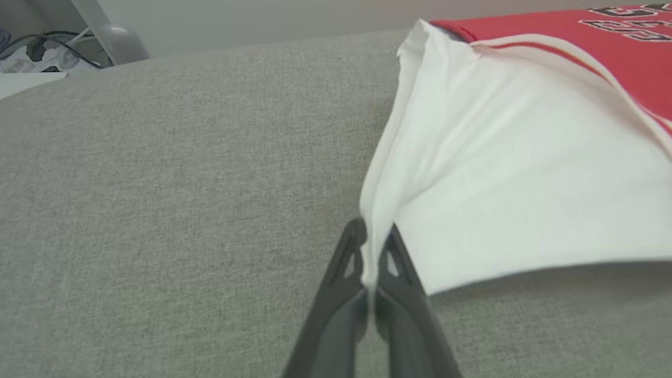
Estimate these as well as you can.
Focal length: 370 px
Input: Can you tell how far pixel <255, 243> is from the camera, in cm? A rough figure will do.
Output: About 16 cm
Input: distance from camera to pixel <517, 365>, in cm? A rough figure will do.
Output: About 13 cm
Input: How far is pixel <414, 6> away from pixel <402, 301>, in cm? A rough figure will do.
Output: About 48 cm
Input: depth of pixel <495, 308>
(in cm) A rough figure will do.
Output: About 14 cm
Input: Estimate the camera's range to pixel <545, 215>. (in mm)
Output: About 136 mm
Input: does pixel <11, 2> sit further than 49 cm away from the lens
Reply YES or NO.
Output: YES
